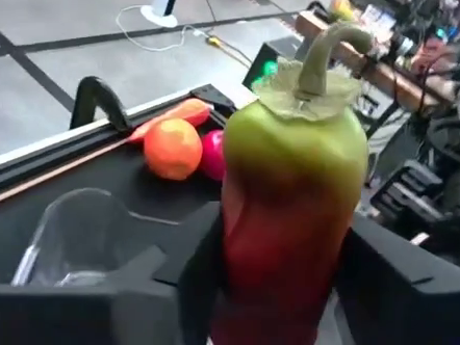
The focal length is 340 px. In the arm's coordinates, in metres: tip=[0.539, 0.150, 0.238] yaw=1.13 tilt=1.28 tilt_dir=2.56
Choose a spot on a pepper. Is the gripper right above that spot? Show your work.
Pepper: pixel (291, 200)
Spot straight below the gripper: (277, 219)
Error right in the image ~ -0.012 m (measured in the arm's xy plane; from this camera angle, the point appears right of the landing spot)
Error up in the image ~ -0.021 m (measured in the arm's xy plane; from this camera angle, the point appears above the landing spot)
Image right, in the arm's axes = (cos(yaw), sin(yaw)) = (cos(1.13), sin(1.13)) = (0.427, 0.904)
Image up, in the arm's axes = (-sin(yaw), cos(yaw)) = (-0.904, 0.427)
Move = error right * image right + error up * image up = -0.012 * (0.427, 0.904) + (-0.021) * (-0.904, 0.427) = (0.014, -0.020) m
Goal = tip + move = (0.539, 0.150) + (0.014, -0.020) = (0.553, 0.130) m
Distance to move = sqrt(0.014**2 + (-0.020)**2) = 0.024 m
Lined up (within 0.02 m)? 0.024 >= 0.02, so no
